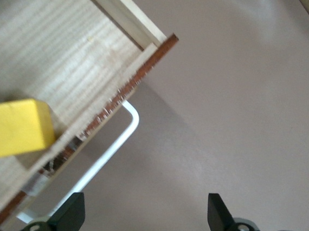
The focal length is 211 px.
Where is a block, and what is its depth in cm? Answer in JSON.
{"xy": [17, 127], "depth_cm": 19.6}
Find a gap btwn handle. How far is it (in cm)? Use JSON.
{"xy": [91, 155], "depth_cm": 37.5}
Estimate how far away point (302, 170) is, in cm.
47.9
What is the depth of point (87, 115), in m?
0.221
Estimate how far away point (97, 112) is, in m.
0.198
